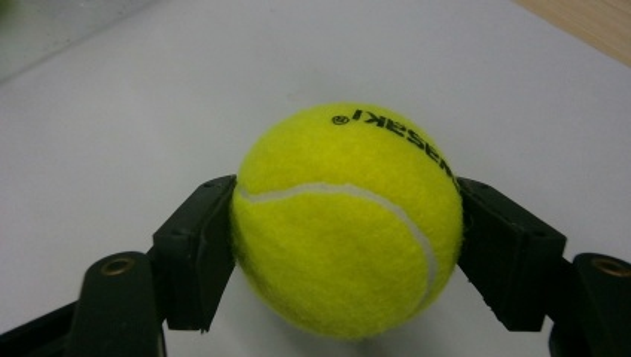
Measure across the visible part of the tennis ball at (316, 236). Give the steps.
True span ~ 5.8 cm
Endpoints: (247, 278), (444, 161)
Span in the image = sqrt((444 - 247)**2 + (278 - 161)**2) = 229 px
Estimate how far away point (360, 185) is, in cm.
6.9
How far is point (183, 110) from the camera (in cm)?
16.5
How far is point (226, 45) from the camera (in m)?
0.181
